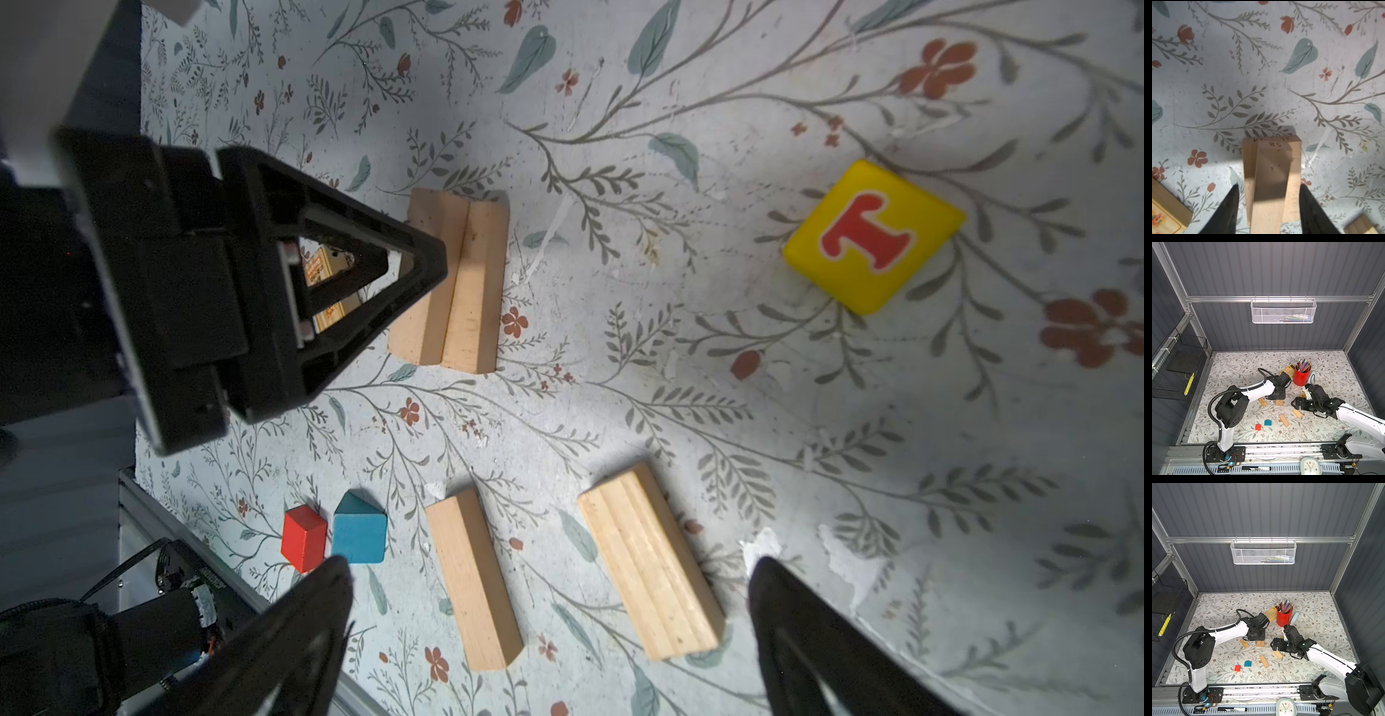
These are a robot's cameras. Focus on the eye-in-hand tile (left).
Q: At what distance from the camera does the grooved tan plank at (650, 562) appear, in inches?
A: 5.8 in.
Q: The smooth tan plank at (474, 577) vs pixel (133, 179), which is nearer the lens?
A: Pixel (133, 179).
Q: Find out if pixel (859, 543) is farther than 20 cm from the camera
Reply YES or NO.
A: NO.
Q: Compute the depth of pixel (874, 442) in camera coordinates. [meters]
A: 0.123 m.
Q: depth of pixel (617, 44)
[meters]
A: 0.164 m.
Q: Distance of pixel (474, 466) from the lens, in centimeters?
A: 20.9 cm.
